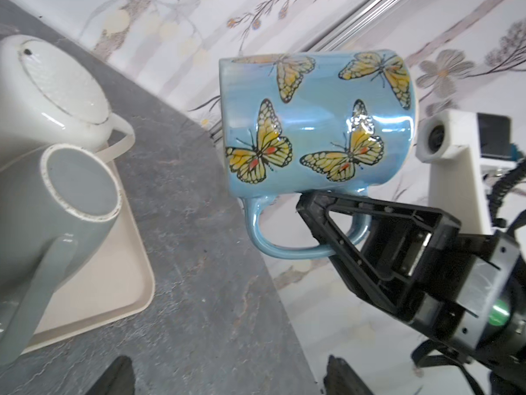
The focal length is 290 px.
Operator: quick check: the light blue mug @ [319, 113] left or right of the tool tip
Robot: Right, judging by the image.
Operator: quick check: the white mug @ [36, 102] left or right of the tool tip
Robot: Left, judging by the image.
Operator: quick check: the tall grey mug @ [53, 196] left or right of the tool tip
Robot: Left, judging by the image.
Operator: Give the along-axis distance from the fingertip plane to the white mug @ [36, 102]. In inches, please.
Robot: Estimated 5.7 in.
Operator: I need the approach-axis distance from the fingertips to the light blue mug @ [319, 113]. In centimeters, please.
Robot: The light blue mug @ [319, 113]: 10.4 cm.
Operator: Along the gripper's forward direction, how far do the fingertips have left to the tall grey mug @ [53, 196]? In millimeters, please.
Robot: It's 77 mm.
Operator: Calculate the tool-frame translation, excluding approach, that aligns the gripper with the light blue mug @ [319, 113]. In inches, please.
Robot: The gripper should go 2.0 in to the right and 2.2 in up.
